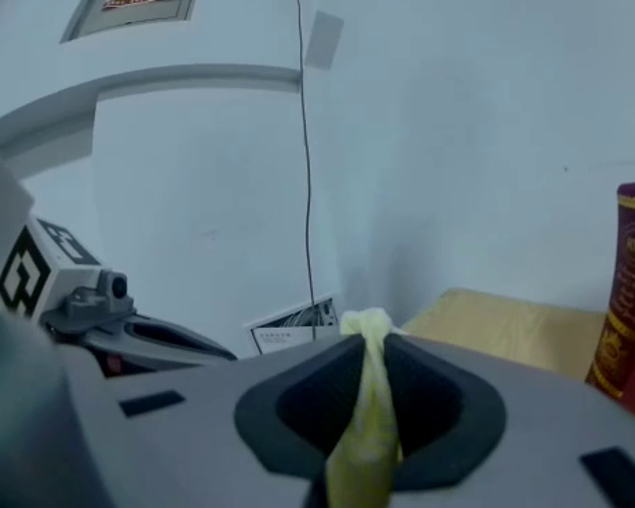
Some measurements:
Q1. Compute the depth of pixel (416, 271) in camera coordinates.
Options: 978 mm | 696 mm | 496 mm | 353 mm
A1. 496 mm

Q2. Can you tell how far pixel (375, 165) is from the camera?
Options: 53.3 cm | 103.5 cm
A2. 53.3 cm

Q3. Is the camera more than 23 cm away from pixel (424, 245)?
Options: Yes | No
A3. Yes

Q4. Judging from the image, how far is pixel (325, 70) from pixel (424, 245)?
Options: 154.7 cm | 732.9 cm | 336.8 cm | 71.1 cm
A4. 71.1 cm

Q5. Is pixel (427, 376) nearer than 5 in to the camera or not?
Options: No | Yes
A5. Yes

